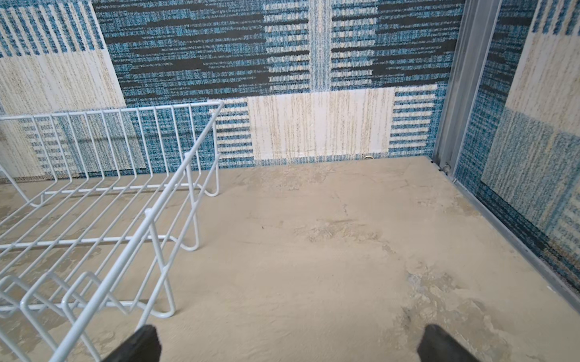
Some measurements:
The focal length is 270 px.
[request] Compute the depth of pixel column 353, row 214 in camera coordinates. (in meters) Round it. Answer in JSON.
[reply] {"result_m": 0.35}
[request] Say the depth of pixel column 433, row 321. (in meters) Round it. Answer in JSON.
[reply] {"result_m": 0.22}
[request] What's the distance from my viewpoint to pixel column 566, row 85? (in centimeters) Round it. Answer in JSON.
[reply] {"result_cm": 29}
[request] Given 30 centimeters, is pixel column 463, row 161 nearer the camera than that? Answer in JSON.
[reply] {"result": false}
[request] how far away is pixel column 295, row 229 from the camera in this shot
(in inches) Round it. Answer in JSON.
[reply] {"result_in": 13}
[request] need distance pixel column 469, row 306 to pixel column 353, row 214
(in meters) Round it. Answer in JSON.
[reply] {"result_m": 0.15}
